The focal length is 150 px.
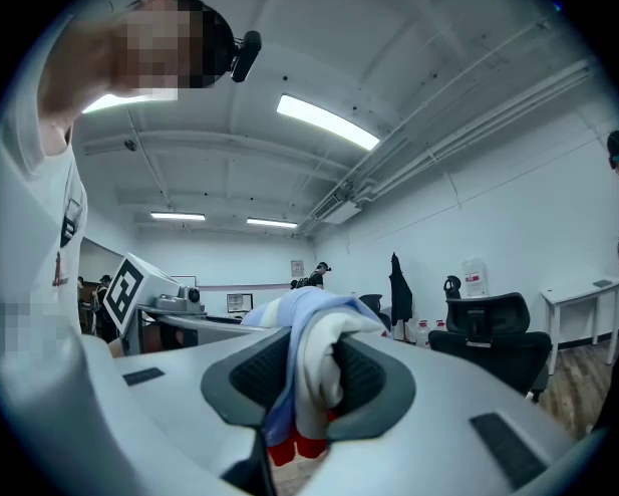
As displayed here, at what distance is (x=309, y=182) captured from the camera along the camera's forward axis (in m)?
2.991

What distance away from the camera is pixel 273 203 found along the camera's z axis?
139.77 inches

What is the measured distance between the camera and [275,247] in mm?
4442

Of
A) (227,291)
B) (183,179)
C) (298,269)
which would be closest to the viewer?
(183,179)

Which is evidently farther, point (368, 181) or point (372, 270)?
point (372, 270)

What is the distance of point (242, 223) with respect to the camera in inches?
152.23

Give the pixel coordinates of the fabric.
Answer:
(310, 366)

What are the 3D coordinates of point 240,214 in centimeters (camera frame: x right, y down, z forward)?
(-174.9, -85.0, 360.1)

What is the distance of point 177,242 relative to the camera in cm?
319.8

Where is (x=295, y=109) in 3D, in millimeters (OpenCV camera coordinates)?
(-135, -1255, 1098)

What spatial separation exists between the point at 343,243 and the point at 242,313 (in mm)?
3021

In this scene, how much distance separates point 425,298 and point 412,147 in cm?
246.1

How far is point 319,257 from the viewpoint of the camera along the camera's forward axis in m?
4.852

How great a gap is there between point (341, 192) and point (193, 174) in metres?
2.907

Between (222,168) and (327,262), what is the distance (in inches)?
138.32

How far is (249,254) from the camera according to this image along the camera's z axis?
400.3 centimetres

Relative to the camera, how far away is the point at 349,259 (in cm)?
354.7

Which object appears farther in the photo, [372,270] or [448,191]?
[372,270]
